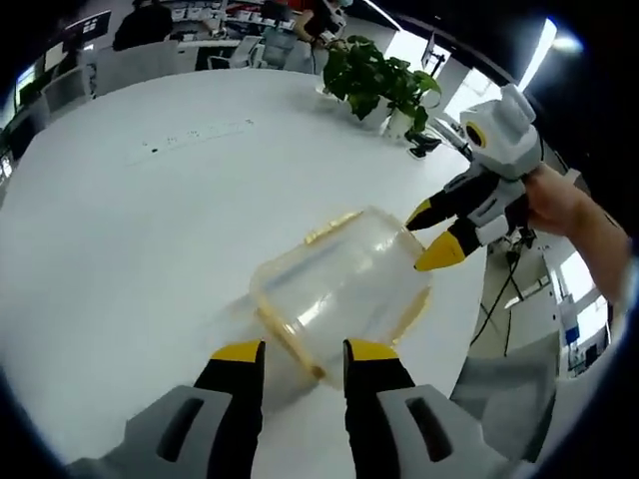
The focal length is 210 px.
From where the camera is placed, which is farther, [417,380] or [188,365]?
[417,380]

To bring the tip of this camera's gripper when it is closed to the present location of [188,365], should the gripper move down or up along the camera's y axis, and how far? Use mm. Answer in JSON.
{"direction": "down", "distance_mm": 57}

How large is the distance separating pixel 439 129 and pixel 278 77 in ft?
10.93

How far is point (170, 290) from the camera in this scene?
168mm

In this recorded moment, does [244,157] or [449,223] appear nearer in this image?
[244,157]

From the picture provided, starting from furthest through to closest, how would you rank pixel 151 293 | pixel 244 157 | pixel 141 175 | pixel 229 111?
pixel 229 111, pixel 244 157, pixel 141 175, pixel 151 293

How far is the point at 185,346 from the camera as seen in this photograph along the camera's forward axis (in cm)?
14.6

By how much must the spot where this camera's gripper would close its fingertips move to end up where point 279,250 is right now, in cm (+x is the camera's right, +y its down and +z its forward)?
(-3.7, -4.0, 11.2)

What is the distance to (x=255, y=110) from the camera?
42.3 centimetres

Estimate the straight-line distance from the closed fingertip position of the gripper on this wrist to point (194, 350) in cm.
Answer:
11.6

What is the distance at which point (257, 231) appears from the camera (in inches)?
9.51

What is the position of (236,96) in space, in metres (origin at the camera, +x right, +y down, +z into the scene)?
(-0.215, -0.400, 0.453)

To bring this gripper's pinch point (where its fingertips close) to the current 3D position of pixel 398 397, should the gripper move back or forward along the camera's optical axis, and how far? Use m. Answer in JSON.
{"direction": "back", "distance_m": 0.071}

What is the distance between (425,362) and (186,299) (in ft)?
0.94

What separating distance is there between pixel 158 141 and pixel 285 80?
659 millimetres

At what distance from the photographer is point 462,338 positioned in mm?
253

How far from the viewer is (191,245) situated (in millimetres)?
201

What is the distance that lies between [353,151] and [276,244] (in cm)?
32.3

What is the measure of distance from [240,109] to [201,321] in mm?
462

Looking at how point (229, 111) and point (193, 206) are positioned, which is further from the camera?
point (229, 111)

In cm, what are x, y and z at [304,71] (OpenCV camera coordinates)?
(-6.5, -105.9, 100.2)

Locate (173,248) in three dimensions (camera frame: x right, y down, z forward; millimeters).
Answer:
(-151, 8, 191)

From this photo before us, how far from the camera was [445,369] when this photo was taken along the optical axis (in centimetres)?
21.3

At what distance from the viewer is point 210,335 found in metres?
0.16

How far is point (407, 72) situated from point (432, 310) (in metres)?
0.63

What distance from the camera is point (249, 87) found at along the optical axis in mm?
522

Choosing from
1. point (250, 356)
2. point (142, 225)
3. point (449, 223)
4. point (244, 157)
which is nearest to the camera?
point (250, 356)
